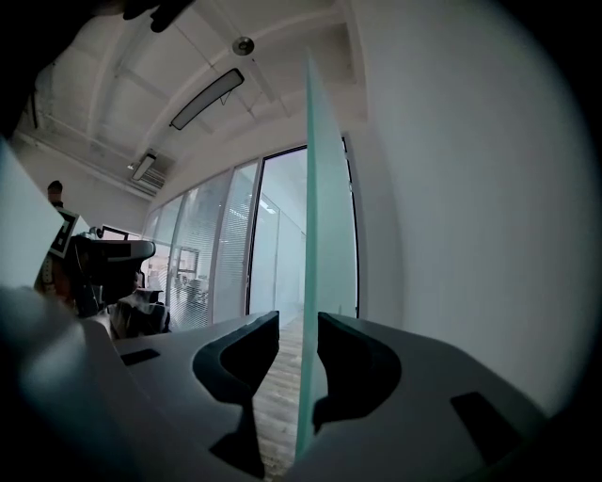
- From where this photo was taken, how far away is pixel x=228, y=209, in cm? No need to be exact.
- 145 centimetres
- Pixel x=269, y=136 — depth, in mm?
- 1482 millimetres
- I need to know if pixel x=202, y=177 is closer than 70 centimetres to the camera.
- no
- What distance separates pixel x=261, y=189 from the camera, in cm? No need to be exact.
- 138 centimetres
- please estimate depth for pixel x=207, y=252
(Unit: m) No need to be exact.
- 1.44 metres
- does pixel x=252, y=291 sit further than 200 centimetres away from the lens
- no
